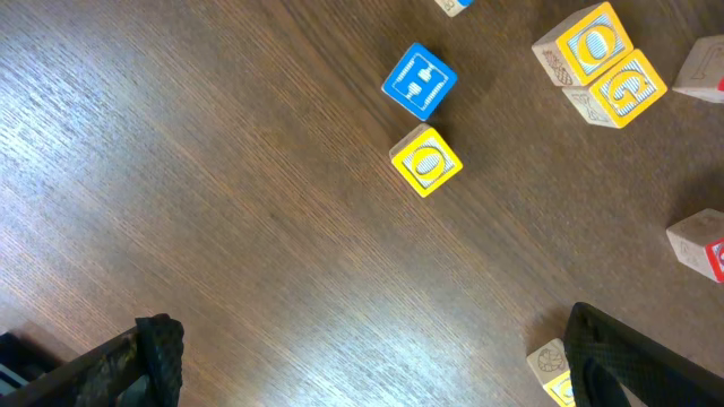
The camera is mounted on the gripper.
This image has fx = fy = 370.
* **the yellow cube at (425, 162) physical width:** 2.9 centimeters
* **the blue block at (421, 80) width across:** 3.1 centimeters
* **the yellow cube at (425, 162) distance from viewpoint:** 21.0 centimeters
